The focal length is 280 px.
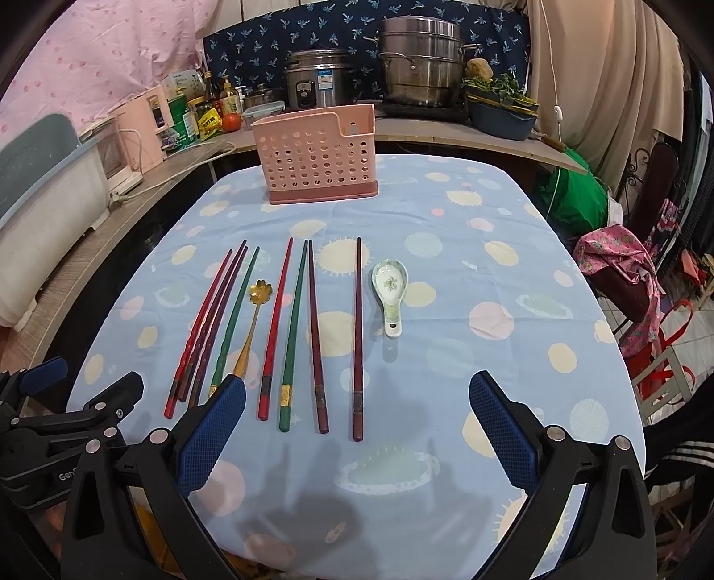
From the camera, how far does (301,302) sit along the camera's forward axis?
28.3 cm

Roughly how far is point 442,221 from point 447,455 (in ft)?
0.983

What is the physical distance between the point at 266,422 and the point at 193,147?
2.650 feet

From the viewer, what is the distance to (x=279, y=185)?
414mm

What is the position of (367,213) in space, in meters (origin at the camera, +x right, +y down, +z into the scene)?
(0.012, -0.125, 0.386)

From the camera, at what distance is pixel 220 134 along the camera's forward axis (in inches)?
31.41

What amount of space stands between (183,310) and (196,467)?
0.279 m

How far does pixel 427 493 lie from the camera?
156 millimetres

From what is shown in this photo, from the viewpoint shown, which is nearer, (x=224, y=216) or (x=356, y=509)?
(x=356, y=509)

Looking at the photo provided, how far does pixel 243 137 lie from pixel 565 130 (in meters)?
1.255

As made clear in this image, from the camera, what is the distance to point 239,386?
0.338ft

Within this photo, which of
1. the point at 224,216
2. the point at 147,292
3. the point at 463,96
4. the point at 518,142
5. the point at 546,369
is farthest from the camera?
the point at 463,96

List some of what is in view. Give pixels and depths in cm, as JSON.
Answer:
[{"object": "blue dotted cloth", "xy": [469, 357], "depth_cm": 22.6}, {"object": "gold flower spoon", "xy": [252, 321], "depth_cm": 27.0}, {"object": "white ceramic spoon", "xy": [391, 292], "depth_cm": 28.0}, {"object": "pink perforated utensil holder", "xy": [319, 155], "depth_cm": 37.1}, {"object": "rice cooker", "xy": [317, 85], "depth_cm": 71.3}]

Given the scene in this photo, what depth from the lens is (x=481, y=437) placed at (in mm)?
179

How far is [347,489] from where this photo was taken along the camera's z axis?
0.163 m

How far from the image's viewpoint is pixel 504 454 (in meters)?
0.074

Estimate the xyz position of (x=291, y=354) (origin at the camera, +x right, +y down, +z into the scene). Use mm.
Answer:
(-60, 48, 240)

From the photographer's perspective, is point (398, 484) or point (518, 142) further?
point (518, 142)
